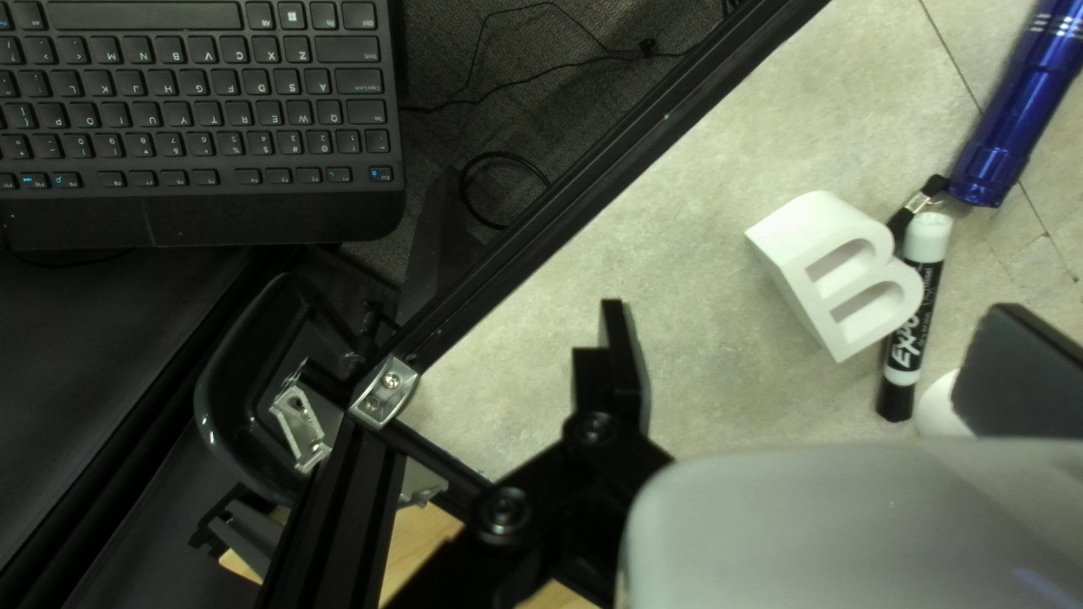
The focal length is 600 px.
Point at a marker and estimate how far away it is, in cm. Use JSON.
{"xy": [930, 225], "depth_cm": 27.7}
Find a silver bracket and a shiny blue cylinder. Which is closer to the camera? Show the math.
Silver bracket: at (389, 383), depth ≈ 31.0 cm
Shiny blue cylinder: at (1047, 60), depth ≈ 24.3 cm
Comparison: 24.3 < 31.0
Closer: shiny blue cylinder
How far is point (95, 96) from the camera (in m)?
0.393
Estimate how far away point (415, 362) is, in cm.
31.0
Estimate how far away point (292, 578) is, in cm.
22.9
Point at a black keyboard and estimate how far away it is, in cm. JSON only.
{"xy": [197, 98], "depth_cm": 39.6}
